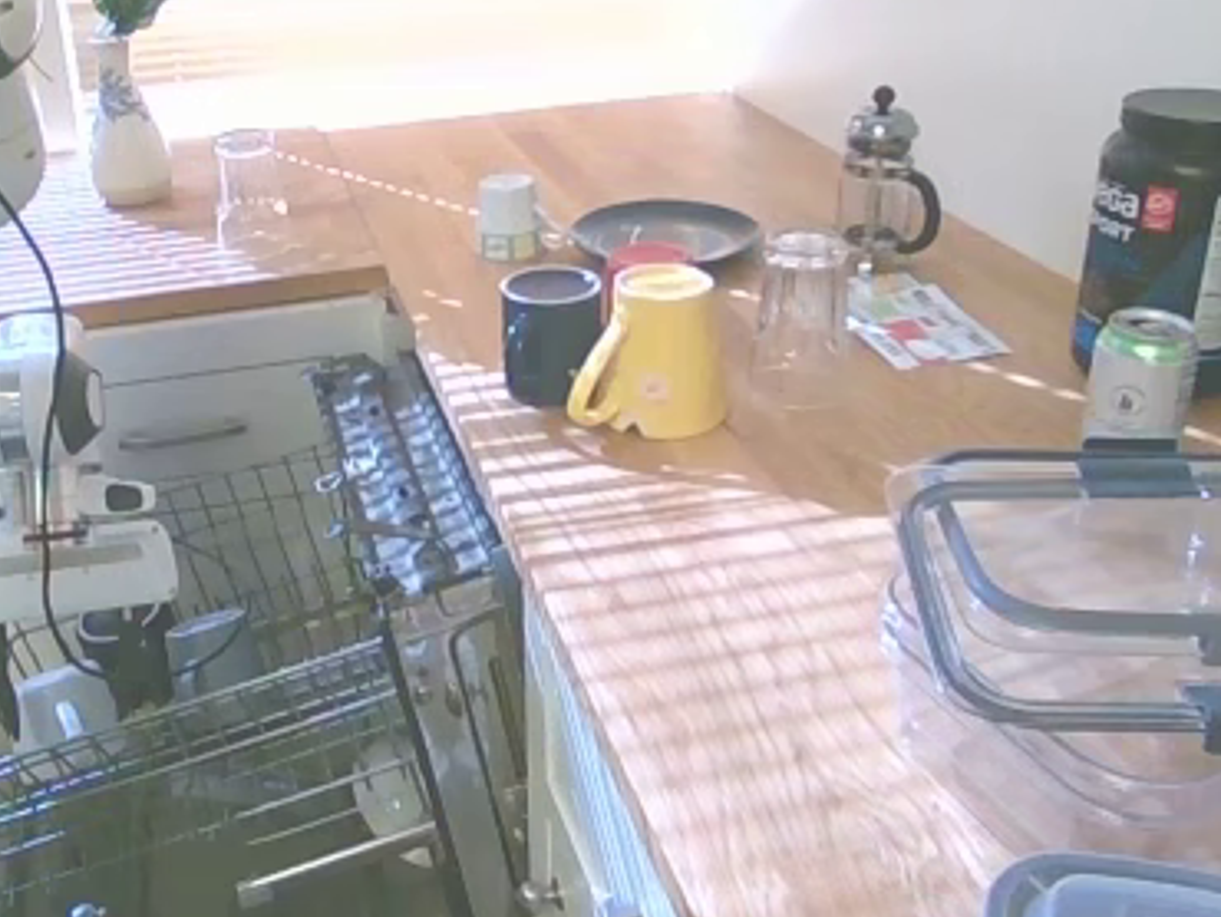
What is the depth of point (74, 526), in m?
1.097
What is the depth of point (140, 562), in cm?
111.3
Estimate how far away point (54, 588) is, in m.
1.093
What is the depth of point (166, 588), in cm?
111.7
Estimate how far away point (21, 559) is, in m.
1.091
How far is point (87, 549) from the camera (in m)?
1.106
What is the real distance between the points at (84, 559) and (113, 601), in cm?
4.5
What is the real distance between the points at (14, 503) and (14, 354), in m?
0.143
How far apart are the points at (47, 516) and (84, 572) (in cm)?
6.3
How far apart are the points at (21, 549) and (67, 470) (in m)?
0.079
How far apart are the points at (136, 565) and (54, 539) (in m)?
0.074
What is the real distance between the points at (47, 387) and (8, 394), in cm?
3.0
